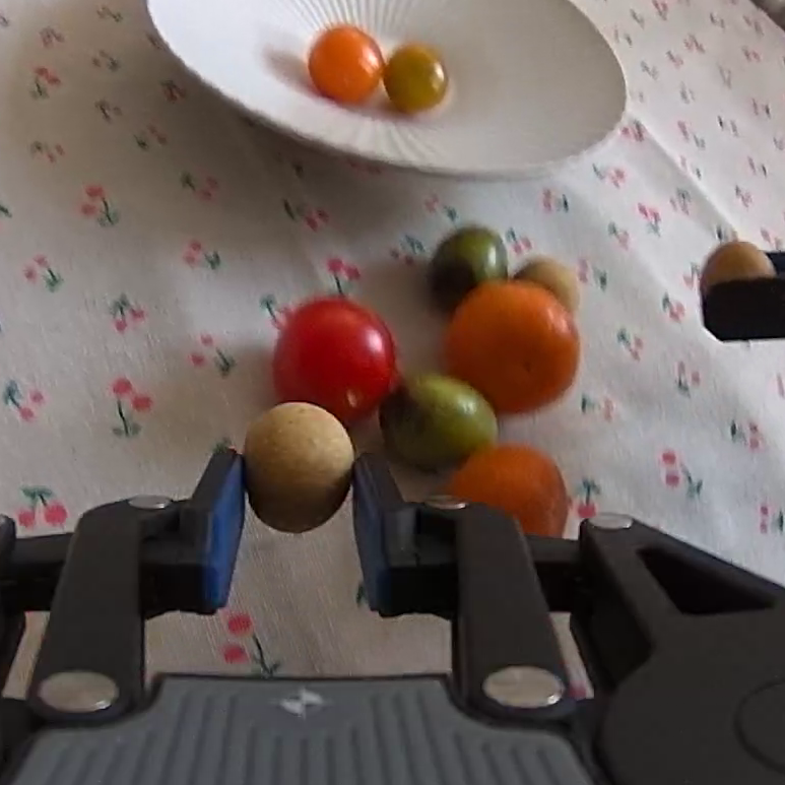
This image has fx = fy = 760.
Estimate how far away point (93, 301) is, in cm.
24.2
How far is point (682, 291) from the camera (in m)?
0.288
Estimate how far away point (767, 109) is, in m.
0.395
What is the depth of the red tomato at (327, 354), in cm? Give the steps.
Real size ≈ 3.6 cm
Edges: (278, 338), (398, 378)
Apparent size = √((398 - 278)² + (378 - 338)²) = 126 px
Depth = focal length · real size / apparent size = 760 · 3.6 / 126 = 21.7 cm
